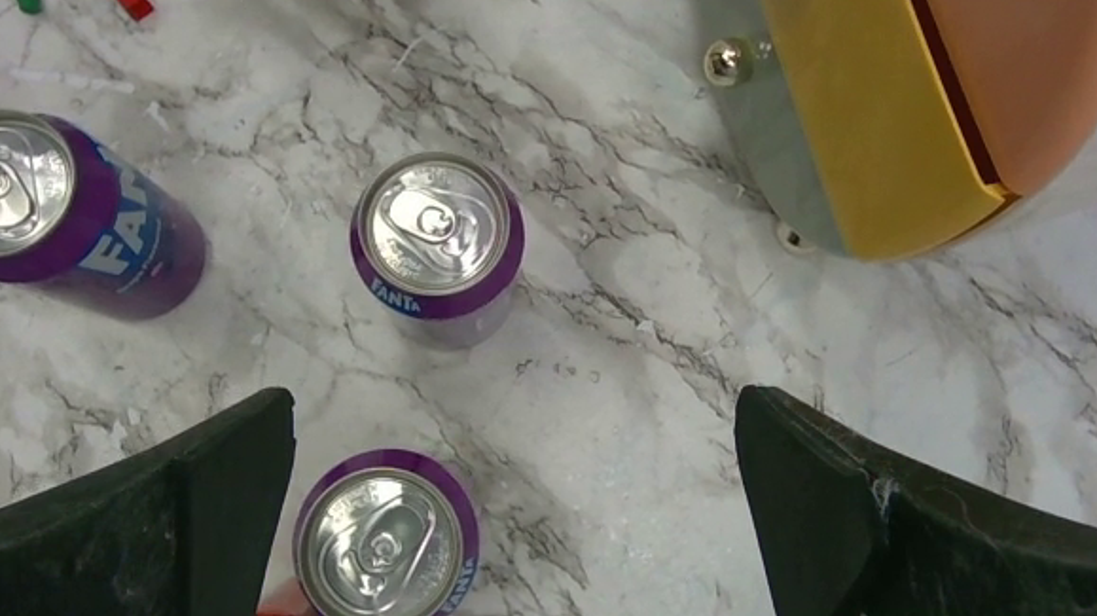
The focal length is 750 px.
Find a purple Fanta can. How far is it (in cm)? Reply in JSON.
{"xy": [438, 224], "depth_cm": 26.7}
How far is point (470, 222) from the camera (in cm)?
26.9
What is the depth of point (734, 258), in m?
0.39
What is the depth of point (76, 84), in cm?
38.1
